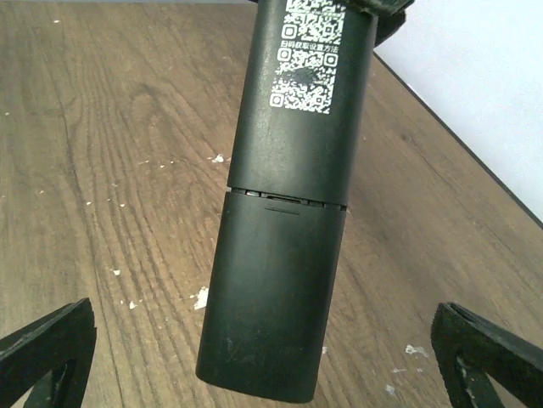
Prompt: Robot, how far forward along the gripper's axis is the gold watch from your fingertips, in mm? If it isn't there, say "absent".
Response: absent

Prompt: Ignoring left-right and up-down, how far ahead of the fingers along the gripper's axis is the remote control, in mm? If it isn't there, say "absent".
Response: 19 millimetres.

